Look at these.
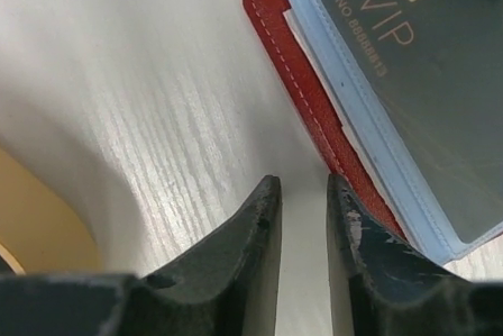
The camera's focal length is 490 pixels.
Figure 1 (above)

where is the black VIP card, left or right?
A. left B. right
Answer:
B.
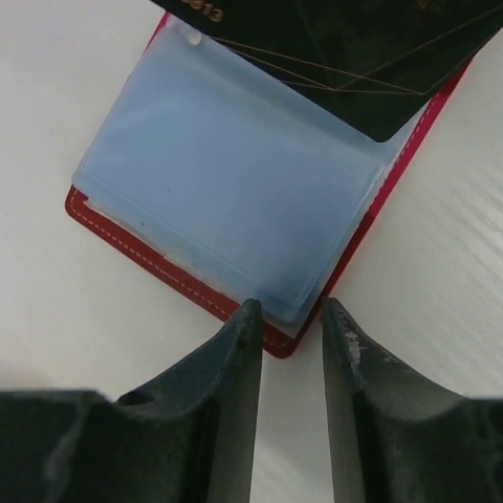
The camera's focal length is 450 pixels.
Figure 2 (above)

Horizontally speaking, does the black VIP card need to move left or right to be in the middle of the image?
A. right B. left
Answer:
B.
